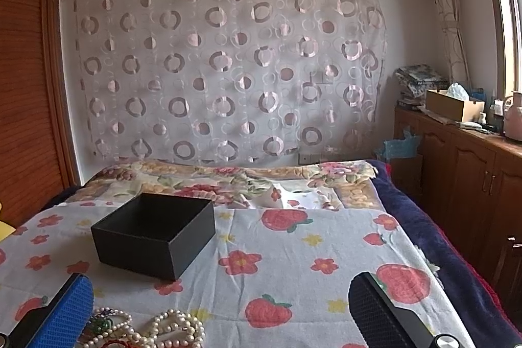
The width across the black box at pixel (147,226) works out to 16.0 centimeters.
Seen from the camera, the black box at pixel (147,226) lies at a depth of 49.8 centimeters.
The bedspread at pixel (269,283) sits 35.8 centimeters from the camera.
